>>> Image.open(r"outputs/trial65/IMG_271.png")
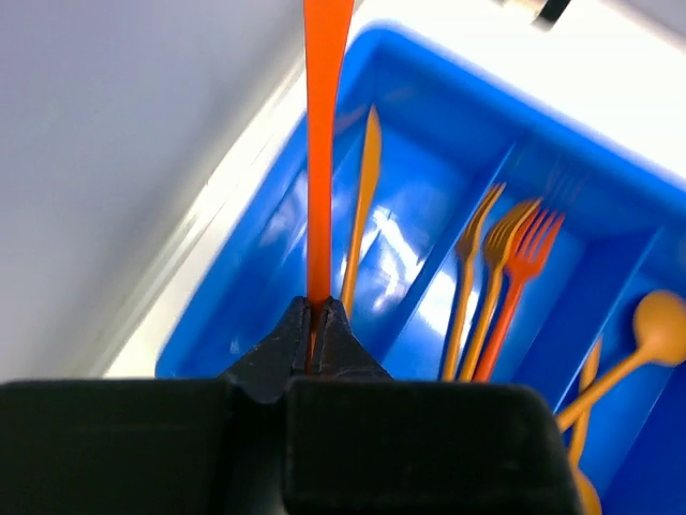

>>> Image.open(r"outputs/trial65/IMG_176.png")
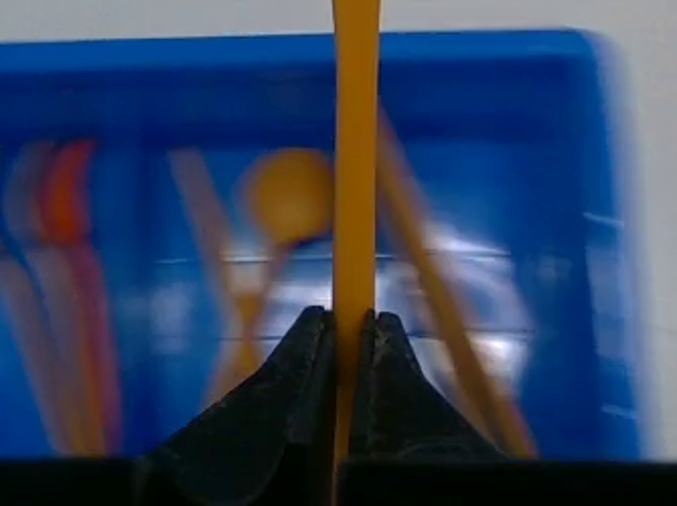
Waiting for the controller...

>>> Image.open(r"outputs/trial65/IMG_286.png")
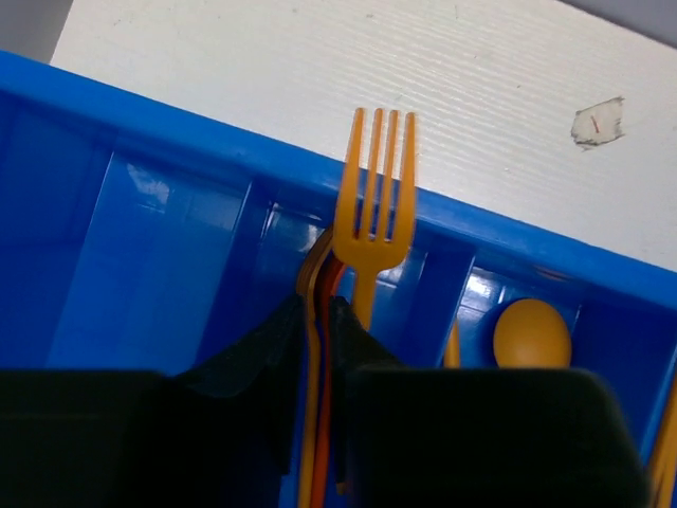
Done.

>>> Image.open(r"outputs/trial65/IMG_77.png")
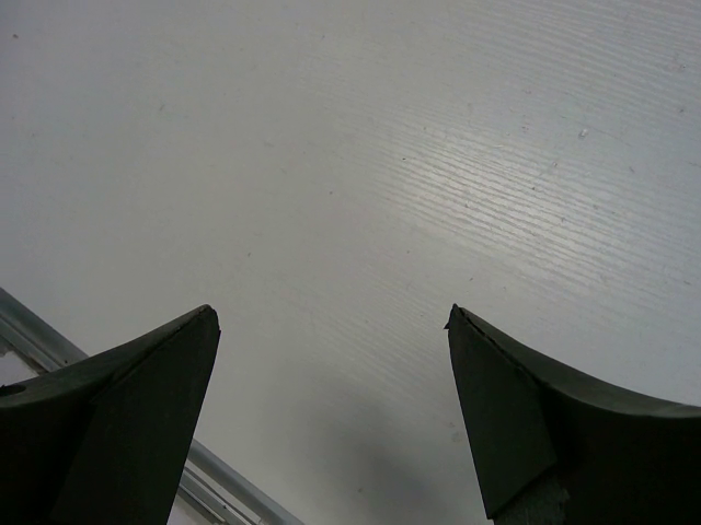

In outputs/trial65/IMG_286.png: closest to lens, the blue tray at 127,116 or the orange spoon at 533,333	blue tray
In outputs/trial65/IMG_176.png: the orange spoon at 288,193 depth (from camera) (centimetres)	33.9
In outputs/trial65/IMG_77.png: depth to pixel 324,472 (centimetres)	26.6
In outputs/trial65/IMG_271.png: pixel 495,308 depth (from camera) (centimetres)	25.8
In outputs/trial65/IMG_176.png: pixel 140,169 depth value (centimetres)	34.5
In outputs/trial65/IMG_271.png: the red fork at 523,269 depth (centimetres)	24.7
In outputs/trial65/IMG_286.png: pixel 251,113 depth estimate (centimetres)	20.5
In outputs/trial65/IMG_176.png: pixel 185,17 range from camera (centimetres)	36.4
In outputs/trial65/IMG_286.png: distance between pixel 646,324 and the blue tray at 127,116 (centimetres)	20.0
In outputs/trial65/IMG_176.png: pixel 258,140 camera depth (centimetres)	34.1
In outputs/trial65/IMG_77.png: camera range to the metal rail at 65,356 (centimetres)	34.5
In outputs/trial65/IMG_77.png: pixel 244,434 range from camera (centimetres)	28.7
